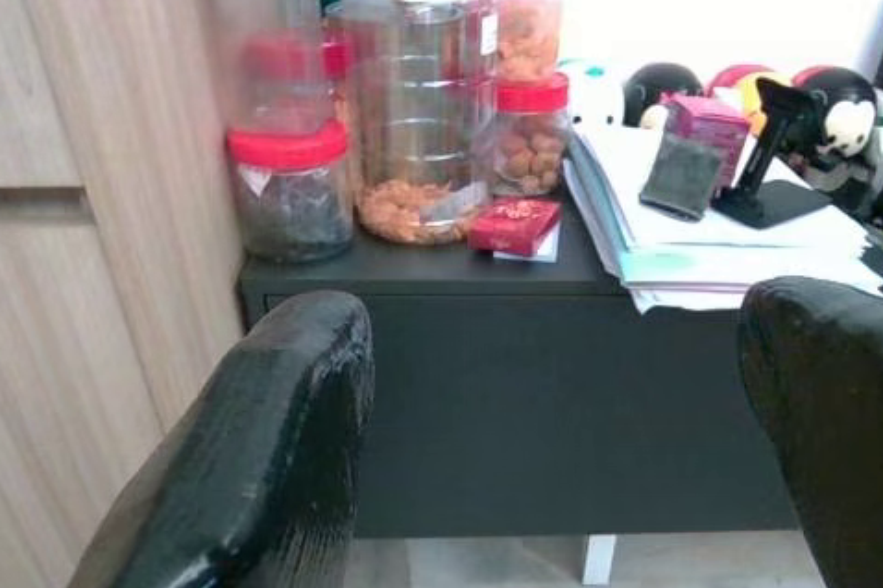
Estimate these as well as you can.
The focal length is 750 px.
In the picture, would the box at (701, 119) be moved right or left to get to the container at (290, 180)?
Left.
Is the container at (290, 180) more than 4.9 centimetres wide?
Yes.
